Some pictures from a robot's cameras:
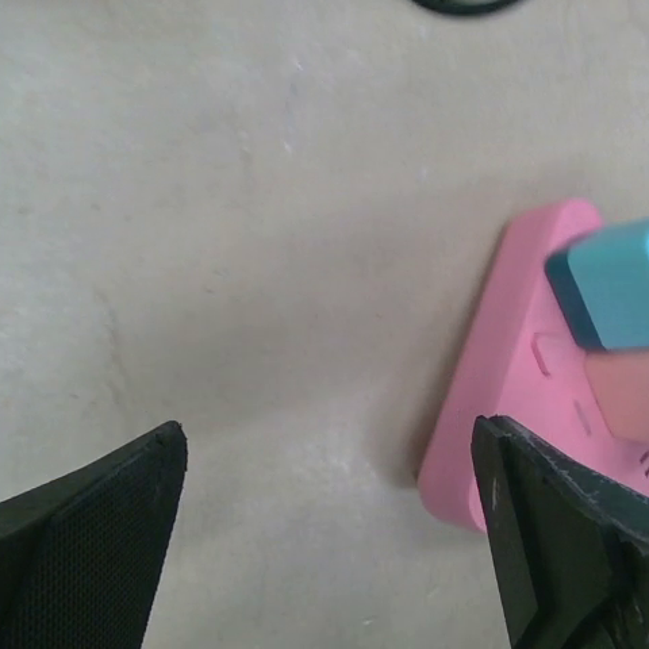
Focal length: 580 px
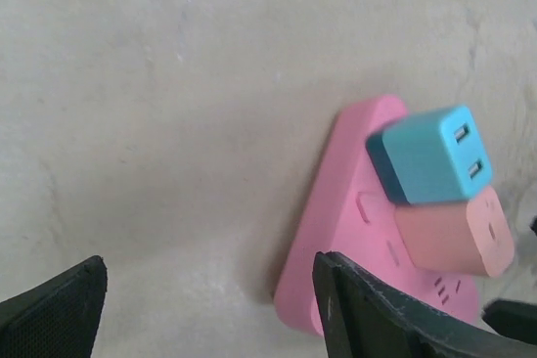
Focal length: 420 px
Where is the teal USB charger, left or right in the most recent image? Right.
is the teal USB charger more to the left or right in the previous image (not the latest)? Right.
